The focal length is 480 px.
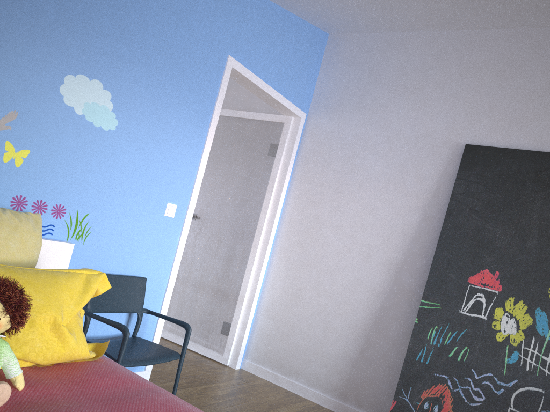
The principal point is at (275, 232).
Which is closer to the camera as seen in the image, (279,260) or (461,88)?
(461,88)

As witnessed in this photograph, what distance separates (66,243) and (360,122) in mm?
2318

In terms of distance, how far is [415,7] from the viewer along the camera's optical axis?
117 inches

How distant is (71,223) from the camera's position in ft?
7.69

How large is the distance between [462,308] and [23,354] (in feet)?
7.90

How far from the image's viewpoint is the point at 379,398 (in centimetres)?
323

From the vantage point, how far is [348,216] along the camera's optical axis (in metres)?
3.56

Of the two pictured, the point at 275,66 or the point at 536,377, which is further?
the point at 275,66

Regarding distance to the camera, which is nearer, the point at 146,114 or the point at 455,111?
the point at 146,114

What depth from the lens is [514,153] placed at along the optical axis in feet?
9.81

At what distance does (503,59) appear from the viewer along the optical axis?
314cm

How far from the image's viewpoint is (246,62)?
315 centimetres

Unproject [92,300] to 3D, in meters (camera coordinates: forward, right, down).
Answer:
(2.42, -0.93, 0.35)

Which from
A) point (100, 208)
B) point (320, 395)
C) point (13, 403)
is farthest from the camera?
point (320, 395)

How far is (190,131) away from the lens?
113 inches

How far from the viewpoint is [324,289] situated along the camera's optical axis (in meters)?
3.57

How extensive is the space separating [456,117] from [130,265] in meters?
2.34

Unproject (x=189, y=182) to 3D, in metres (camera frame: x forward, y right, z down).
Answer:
(2.95, -0.53, -0.31)

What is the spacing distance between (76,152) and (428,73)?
246 cm

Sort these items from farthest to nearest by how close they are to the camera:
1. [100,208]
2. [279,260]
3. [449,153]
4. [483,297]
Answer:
[279,260] → [449,153] → [483,297] → [100,208]

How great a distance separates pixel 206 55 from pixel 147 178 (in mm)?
836

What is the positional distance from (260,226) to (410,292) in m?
1.28

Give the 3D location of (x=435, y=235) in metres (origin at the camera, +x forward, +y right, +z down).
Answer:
(3.20, 1.08, 0.02)
